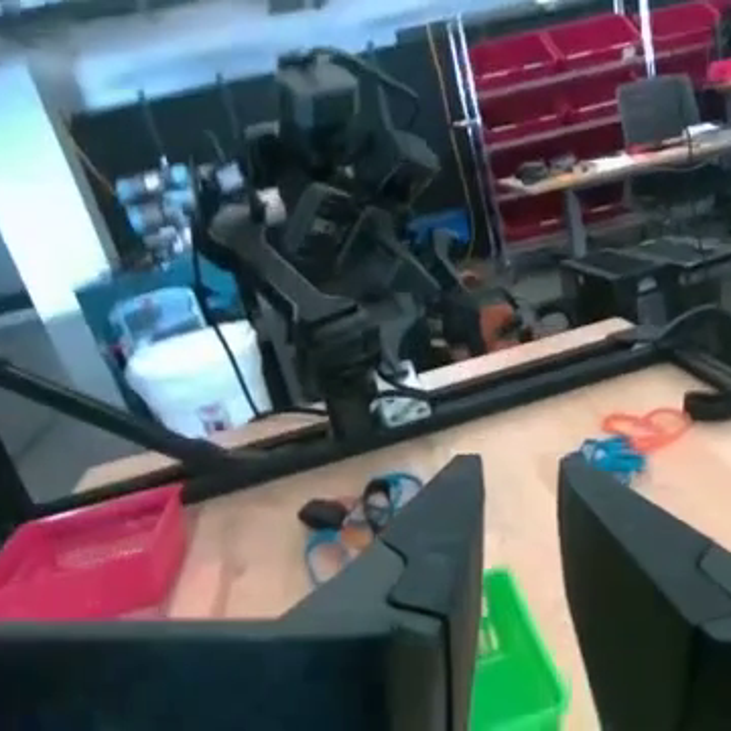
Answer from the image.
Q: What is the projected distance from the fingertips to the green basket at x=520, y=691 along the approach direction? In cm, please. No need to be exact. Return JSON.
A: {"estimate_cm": 18}
